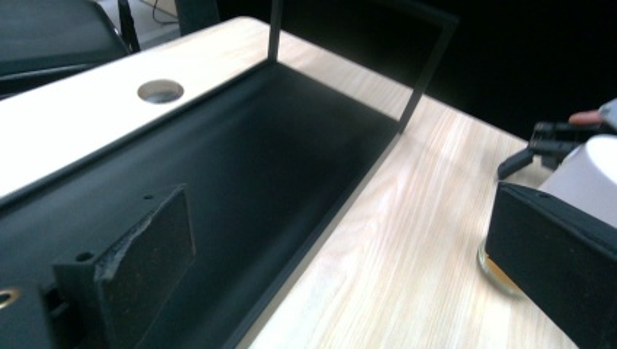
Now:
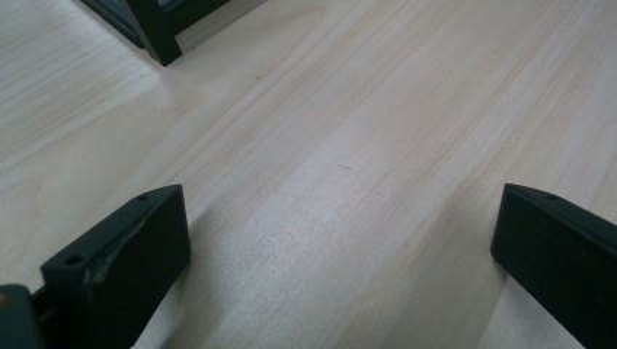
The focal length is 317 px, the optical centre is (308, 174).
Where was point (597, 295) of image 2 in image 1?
on the gripper
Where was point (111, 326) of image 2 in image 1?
on the gripper
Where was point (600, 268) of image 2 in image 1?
on the gripper
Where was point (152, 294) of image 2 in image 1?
on the gripper
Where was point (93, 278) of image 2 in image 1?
on the gripper
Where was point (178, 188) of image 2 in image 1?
on the gripper
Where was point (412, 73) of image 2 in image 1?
out of view
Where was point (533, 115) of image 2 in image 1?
out of view
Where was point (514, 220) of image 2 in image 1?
on the gripper
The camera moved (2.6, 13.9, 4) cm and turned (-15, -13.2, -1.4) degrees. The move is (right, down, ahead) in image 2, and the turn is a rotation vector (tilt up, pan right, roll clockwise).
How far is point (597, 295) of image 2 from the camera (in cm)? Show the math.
In image 1: it moves with the camera, so can't triangulate
Depth by eye ≈ 6.6 cm
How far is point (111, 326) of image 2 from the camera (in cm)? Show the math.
In image 1: it moves with the camera, so can't triangulate
Depth by eye ≈ 6.4 cm
